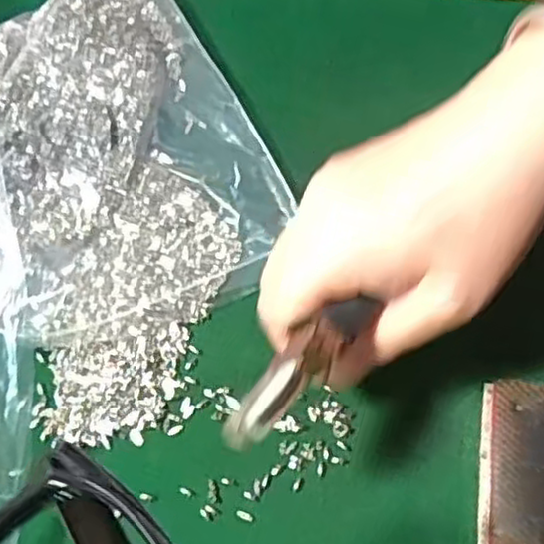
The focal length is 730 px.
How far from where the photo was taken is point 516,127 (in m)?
0.235

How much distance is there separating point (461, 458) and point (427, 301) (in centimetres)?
9.7

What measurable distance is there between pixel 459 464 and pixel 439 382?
0.035 m

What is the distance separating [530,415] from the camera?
0.299 m

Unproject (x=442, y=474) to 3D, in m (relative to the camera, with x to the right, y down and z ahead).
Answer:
(0.070, 0.083, 0.294)

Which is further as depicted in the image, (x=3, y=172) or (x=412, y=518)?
(x=3, y=172)

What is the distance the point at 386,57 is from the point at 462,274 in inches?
7.12

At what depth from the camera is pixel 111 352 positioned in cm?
30.4

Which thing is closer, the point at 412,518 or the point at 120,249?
the point at 412,518

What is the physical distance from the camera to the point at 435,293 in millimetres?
231

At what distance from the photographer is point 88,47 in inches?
13.61

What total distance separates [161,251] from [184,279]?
1.6cm

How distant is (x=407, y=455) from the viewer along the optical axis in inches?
11.69

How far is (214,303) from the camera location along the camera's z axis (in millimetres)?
319

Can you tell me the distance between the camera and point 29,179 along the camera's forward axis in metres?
0.319

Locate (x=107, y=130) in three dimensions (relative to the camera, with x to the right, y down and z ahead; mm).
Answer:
(-75, -64, 334)

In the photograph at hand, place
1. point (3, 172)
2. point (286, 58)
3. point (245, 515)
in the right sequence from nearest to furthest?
point (245, 515) < point (3, 172) < point (286, 58)

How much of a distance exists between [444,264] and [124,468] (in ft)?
0.508

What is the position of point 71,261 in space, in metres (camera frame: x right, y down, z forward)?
(-0.089, -0.004, 0.320)

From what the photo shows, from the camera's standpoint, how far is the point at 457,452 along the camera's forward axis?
0.298 metres

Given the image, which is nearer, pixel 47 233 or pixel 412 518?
pixel 412 518

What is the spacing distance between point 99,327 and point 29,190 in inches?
2.69

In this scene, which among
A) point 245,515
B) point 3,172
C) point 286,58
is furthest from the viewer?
point 286,58
